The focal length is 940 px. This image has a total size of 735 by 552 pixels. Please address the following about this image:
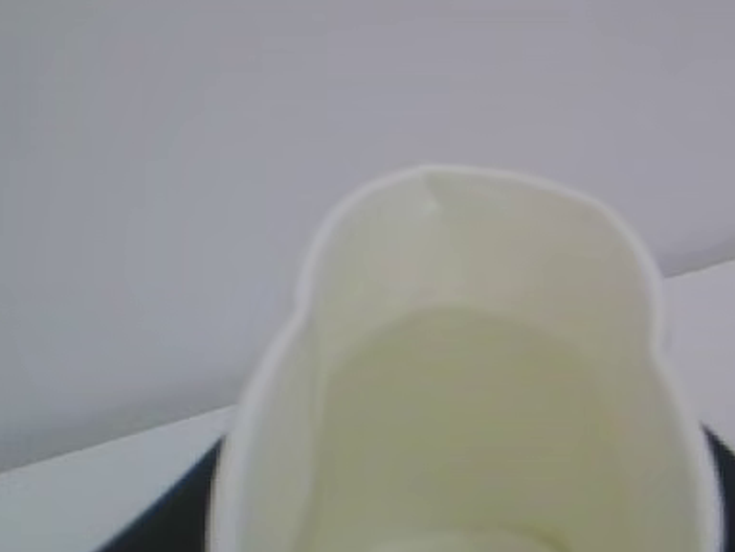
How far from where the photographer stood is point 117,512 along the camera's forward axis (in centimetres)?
43.1

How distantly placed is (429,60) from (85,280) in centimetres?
18.9

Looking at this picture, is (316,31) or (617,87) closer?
(316,31)

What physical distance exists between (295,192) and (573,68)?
0.157 metres

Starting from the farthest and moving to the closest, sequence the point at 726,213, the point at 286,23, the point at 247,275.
1. the point at 726,213
2. the point at 247,275
3. the point at 286,23

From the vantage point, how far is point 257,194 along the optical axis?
0.450 metres

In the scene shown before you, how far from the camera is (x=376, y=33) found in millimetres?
425

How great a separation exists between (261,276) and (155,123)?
0.329 feet

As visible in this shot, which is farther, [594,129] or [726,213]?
[726,213]

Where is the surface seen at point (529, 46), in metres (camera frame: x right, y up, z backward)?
(0.080, 0.114, -0.458)

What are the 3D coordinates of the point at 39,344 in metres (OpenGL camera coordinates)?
(-0.151, -0.031, -0.456)

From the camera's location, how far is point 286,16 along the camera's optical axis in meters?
0.406

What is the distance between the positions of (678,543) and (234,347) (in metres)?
0.414

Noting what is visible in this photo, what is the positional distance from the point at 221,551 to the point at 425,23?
0.373 metres

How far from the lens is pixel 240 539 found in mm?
94

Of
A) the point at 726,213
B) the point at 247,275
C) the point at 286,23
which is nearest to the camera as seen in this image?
the point at 286,23

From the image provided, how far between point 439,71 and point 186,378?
0.203 metres

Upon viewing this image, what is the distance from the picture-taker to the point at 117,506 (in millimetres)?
433

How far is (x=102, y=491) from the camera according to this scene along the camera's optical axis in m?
0.442

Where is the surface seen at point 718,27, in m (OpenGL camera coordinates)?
(0.192, 0.135, -0.496)

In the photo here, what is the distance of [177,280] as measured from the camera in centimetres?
46.2

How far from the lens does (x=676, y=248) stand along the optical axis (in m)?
0.579

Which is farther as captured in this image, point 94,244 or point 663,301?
point 663,301
